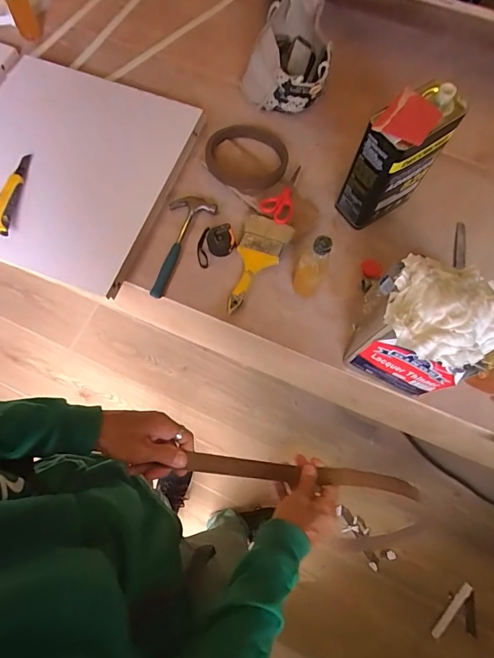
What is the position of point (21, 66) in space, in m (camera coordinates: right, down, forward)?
(-0.599, -0.697, 1.029)

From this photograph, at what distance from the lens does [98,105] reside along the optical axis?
1.03 m

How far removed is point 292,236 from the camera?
84.8 centimetres

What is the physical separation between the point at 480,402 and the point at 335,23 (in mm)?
1096

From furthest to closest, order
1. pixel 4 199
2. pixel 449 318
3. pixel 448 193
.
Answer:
1. pixel 448 193
2. pixel 4 199
3. pixel 449 318

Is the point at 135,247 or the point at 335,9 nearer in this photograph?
the point at 135,247

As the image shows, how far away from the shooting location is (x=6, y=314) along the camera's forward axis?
1.60 metres

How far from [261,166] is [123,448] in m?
0.73

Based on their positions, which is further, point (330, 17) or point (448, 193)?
point (330, 17)

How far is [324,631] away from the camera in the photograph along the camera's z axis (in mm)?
1210

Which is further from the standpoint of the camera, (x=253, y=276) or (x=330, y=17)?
(x=330, y=17)

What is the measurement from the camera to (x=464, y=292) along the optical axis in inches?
21.81

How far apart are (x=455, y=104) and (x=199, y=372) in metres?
1.05

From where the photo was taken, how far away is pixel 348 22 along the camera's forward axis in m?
1.12

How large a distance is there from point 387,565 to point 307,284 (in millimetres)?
1012

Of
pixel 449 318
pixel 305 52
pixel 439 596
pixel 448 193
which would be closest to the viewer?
pixel 449 318

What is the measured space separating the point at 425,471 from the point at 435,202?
886mm

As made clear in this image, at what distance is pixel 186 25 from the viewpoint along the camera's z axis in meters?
1.15

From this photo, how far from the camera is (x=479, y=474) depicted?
1.29 m

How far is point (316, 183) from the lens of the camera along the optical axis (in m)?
0.97

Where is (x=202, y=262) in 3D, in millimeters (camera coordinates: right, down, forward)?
(-96, -145, 856)

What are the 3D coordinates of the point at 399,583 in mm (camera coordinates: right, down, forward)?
(469, 784, 1232)

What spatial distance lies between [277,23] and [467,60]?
0.50 metres
